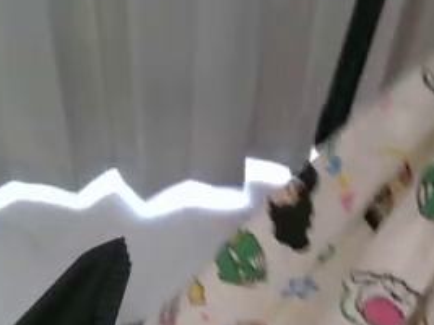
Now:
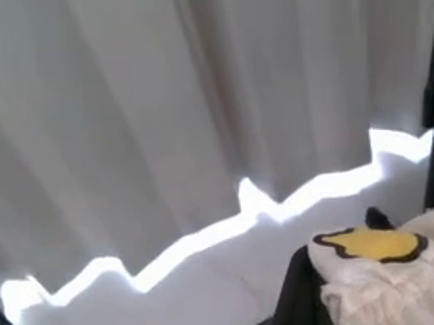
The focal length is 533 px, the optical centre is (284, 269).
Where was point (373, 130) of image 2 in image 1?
[249, 159]
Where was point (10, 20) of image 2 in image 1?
out of view
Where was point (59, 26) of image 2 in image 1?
out of view
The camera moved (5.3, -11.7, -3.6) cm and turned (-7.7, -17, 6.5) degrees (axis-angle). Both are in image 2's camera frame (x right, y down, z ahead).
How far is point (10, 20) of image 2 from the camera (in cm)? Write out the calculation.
Match in image 1: out of view, so can't triangulate
Estimated depth ≈ 82.7 cm
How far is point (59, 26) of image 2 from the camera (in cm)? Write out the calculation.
Match in image 1: out of view, so can't triangulate
Estimated depth ≈ 85.5 cm
